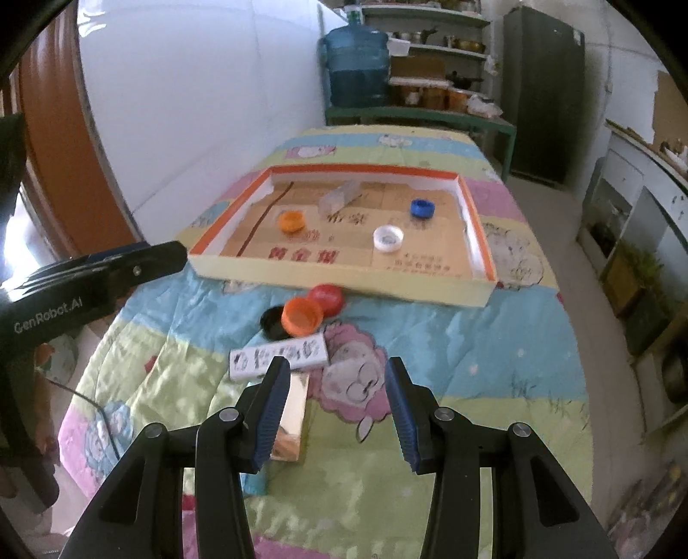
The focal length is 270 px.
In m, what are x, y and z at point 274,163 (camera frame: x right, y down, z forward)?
(-0.133, -0.275, 0.497)

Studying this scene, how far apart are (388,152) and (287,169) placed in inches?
8.94

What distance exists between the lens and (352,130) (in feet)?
2.086

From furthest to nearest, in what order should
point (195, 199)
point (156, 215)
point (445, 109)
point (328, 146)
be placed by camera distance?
point (445, 109) → point (328, 146) → point (195, 199) → point (156, 215)

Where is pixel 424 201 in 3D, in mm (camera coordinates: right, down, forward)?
(108, -117, 306)

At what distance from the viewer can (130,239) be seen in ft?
0.861

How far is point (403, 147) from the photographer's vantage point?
1.670 feet

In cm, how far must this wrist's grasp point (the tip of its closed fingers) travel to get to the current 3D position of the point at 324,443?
6.6

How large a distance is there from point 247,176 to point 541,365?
1.799 feet

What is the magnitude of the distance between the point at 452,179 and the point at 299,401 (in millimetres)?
354

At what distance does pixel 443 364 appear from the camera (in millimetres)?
182

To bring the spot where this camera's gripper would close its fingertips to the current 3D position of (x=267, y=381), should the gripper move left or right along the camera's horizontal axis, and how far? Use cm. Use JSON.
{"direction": "left", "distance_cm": 2.9}

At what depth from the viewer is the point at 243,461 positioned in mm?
61

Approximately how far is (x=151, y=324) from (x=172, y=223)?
7.02 inches

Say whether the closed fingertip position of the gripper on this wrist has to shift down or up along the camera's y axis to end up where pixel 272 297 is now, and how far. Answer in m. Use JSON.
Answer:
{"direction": "up", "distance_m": 0.034}

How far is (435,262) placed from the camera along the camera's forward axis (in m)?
0.253

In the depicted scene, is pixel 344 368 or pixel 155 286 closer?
pixel 344 368

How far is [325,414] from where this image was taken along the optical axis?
0.168 meters

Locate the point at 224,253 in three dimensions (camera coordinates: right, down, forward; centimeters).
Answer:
(-13.5, -5.0, 29.3)

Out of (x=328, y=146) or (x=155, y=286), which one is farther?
(x=328, y=146)

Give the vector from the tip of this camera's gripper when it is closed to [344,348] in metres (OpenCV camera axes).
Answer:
(0.003, 0.004, 0.070)

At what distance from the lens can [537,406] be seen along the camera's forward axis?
14.6 centimetres

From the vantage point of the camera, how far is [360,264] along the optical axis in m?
0.258

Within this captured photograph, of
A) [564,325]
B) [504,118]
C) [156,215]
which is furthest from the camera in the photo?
[504,118]

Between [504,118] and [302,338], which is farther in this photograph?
[504,118]

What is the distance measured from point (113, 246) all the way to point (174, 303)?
12.7 centimetres

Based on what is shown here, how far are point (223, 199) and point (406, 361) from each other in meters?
0.394
